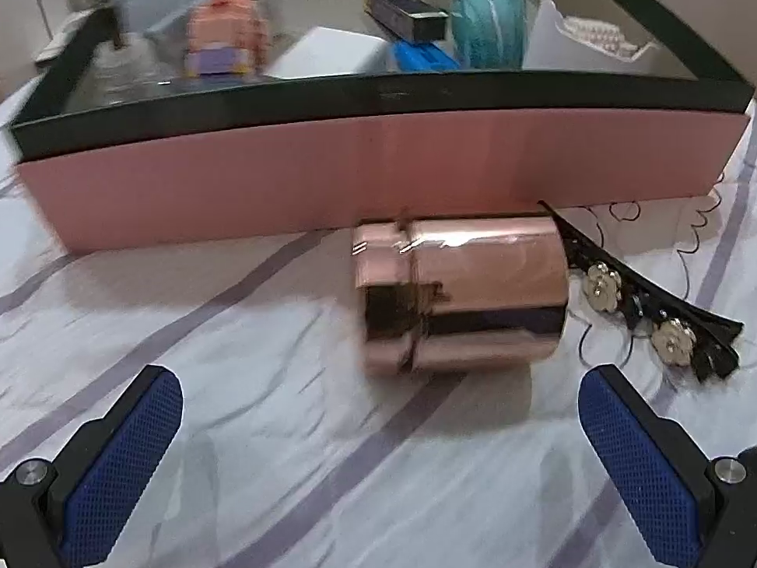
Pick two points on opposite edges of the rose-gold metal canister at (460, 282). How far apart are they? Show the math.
Actual size ~ 3.7 cm
Edge pixels: (457, 218), (465, 368)
Size in pixels = sqrt((465 - 457)**2 + (368 - 218)**2) = 150 px
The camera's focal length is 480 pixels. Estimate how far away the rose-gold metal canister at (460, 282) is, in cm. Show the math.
Distance = focal length * actual size / size in pixels = 480 * 3.7 / 150 = 11.8 cm
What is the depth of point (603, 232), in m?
0.168
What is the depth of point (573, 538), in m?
0.098
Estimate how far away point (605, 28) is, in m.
0.218
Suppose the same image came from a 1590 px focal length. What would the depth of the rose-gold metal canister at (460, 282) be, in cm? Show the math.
Distance = focal length * actual size / size in pixels = 1590 * 3.7 / 150 = 39.2 cm
